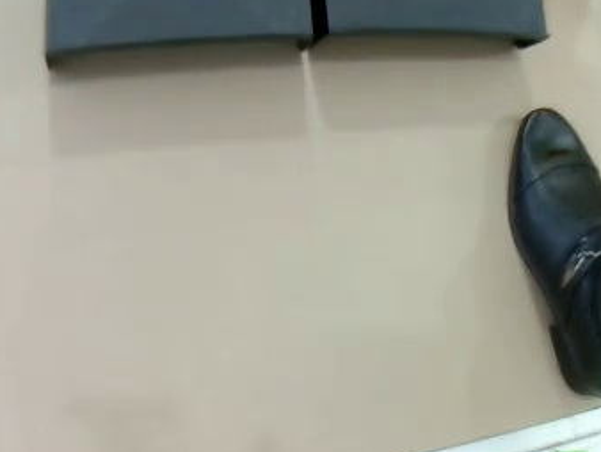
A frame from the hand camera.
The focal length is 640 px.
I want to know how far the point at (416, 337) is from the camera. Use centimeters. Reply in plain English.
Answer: The depth is 52.4 centimetres.
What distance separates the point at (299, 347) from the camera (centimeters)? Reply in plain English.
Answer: Around 50.5 centimetres.
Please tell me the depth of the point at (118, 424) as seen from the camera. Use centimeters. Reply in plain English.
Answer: It's roughly 46.4 centimetres from the lens.
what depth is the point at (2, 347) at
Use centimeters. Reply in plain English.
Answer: Its depth is about 46.3 centimetres.
